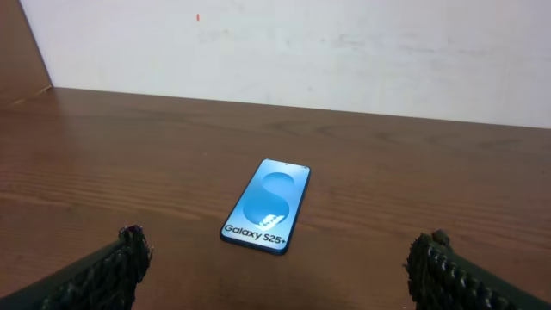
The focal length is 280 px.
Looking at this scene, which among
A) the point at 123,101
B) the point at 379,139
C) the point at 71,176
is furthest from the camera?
the point at 123,101

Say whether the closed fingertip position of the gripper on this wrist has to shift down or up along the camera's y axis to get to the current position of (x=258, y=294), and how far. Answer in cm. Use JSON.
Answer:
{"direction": "down", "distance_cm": 9.1}

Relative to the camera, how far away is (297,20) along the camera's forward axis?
518 millimetres

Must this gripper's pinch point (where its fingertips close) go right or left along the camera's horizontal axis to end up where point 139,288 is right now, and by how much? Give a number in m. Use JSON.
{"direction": "left", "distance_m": 0.123}

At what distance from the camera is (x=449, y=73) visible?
550mm

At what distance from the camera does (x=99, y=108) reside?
0.55 meters

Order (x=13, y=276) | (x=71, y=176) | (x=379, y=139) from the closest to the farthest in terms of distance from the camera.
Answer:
(x=13, y=276) < (x=71, y=176) < (x=379, y=139)

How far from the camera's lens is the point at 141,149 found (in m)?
0.44

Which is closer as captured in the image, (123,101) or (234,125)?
(234,125)

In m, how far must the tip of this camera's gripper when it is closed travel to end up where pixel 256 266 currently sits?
0.20

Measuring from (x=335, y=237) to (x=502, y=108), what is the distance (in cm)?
52.4

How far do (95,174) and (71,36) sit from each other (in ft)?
1.21

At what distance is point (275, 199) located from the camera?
344mm

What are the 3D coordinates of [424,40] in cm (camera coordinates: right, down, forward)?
(27.5, -21.5, 52.1)

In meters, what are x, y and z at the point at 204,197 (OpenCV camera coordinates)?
(-0.093, 0.053, 0.353)

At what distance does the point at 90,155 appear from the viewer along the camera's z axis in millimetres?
414

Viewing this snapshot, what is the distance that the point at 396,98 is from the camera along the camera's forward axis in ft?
1.92

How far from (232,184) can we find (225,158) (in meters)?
0.07

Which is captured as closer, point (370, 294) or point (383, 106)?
point (370, 294)

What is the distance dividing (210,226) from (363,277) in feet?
0.56

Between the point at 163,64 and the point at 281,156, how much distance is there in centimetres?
34.0

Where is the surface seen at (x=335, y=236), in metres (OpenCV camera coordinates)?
(0.064, 0.091, 0.313)

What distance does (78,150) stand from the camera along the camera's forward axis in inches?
16.66

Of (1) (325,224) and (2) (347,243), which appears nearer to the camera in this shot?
(2) (347,243)

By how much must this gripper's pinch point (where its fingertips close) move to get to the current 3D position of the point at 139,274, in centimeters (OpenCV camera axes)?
(-4.8, 0.9, 0.3)

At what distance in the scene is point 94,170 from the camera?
0.39m

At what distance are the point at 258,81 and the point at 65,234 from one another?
16.54 inches
